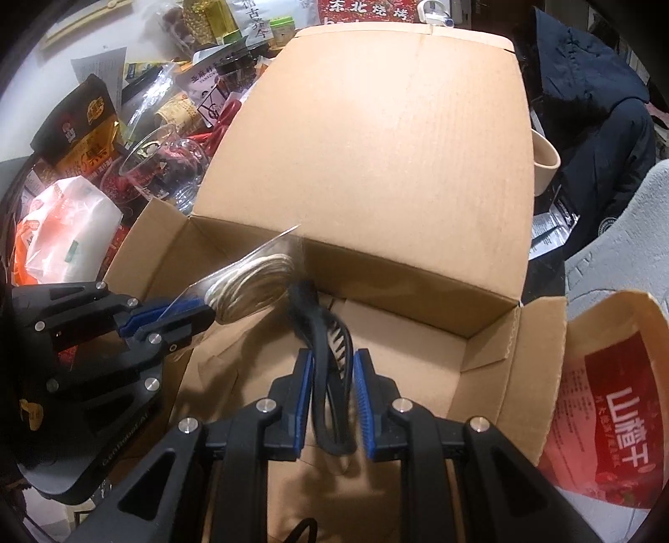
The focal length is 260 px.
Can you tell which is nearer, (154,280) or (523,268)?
(523,268)

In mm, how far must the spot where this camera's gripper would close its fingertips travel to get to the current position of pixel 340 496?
118

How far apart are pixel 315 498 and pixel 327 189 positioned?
21.1 centimetres

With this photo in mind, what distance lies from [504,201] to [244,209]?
141 millimetres

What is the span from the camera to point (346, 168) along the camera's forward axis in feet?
0.407

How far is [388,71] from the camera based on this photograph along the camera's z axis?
12.5 centimetres

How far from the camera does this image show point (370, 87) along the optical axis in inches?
5.00

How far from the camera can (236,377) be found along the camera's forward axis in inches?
6.89

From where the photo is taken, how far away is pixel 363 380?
8.8cm

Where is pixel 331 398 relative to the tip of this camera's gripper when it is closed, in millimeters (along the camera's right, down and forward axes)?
(-3, 18, -18)

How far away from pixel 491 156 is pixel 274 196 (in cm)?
12.1

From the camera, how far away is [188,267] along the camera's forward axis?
163 millimetres

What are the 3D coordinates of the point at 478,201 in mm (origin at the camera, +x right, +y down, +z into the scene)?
(69, -40, 105)

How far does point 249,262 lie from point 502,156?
0.149 metres

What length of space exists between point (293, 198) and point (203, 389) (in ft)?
0.545

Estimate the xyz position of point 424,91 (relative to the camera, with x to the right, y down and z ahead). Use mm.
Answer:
(55, -119, 117)

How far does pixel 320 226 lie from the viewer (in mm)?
124

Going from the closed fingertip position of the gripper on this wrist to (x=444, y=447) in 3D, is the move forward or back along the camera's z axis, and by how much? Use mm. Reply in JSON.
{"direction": "back", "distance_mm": 73}

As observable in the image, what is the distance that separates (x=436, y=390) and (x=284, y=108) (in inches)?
8.59

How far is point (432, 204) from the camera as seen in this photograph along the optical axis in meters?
0.111

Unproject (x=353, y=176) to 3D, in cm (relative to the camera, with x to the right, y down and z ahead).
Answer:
(0.9, -5.4, 12.2)

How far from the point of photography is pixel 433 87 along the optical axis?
0.116 meters

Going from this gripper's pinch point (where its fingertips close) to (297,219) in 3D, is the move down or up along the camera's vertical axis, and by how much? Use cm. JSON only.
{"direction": "up", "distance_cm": 6.9}

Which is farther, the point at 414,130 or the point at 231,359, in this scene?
the point at 231,359
